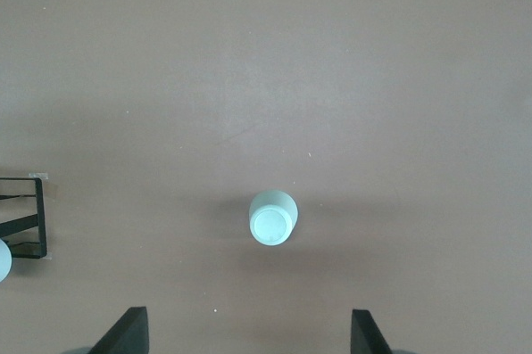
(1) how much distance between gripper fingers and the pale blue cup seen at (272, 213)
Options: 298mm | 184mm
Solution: 298mm
